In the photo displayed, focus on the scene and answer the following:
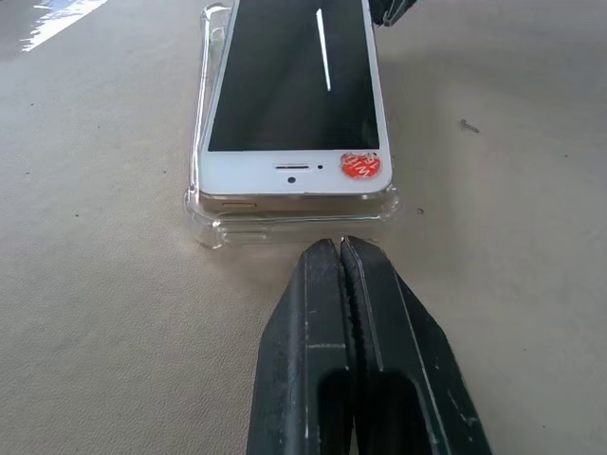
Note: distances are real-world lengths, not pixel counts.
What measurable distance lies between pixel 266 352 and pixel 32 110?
0.134 metres

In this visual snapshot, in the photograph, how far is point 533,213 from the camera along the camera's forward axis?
0.113 meters

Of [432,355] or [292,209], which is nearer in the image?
[432,355]

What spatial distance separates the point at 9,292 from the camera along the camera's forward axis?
95 mm

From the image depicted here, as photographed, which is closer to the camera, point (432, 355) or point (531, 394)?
point (432, 355)

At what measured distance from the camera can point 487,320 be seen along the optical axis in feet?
0.303

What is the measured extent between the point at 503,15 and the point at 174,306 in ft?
0.665

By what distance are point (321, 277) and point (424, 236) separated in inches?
1.67

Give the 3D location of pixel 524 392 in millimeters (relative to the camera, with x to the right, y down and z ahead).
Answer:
(49, 37, 83)

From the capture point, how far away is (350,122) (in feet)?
0.365

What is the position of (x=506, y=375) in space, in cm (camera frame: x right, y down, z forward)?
(4.7, 3.4, 8.5)

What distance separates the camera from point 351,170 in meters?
0.100

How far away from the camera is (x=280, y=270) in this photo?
10.2cm

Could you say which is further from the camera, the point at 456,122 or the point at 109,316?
the point at 456,122

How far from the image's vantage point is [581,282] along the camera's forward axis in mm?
100

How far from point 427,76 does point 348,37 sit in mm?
38

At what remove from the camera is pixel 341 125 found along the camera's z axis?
0.363 ft
